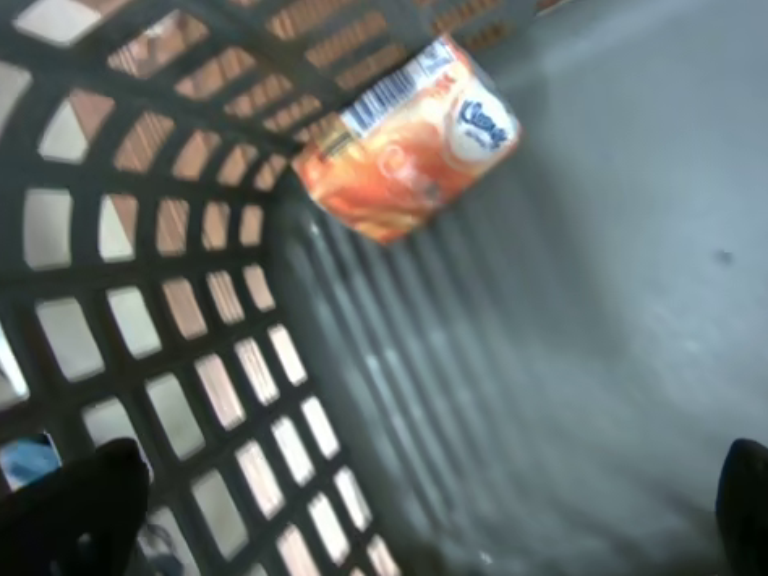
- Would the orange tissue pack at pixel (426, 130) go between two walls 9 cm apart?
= Yes
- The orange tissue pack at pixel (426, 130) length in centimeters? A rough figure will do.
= 7
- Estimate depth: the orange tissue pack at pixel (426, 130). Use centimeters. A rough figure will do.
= 18
